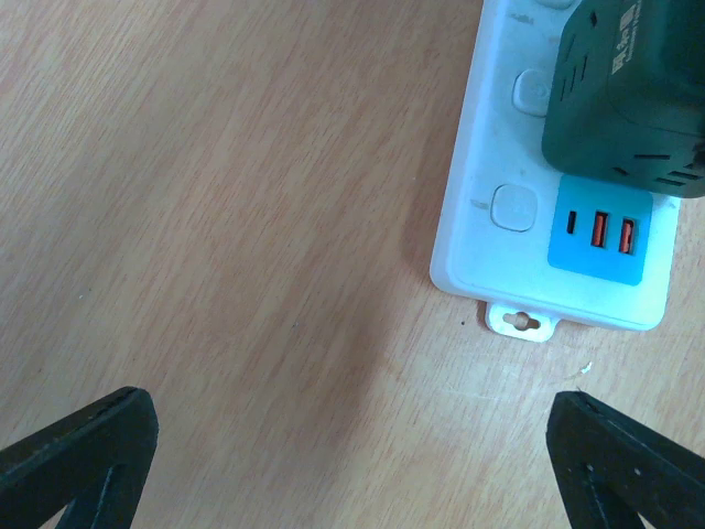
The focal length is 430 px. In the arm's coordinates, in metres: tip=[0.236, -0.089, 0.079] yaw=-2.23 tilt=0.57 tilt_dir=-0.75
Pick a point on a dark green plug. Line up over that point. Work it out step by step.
Dark green plug: pixel (625, 118)
Spot straight below the gripper: (343, 370)
Offset right in the picture ≈ 0.070 m
Offset up in the picture ≈ 0.072 m
Picture right, in the arm's axes = (cos(yaw), sin(yaw)) = (cos(-2.23), sin(-2.23)) = (-0.612, -0.790)
Picture up, in the arm's axes = (-sin(yaw), cos(yaw)) = (0.790, -0.612)
Move = offset right × picture right + offset up × picture up = 0.070 × (-0.612, -0.790) + 0.072 × (0.790, -0.612) = (0.014, -0.099) m
New position = tip + move = (0.236, -0.089) + (0.014, -0.099) = (0.250, -0.188) m
Distance to move = √(0.014² + (-0.099)²) = 0.100 m
Already lined up (within 0.02 m)? 0.100 ≥ 0.02, so no
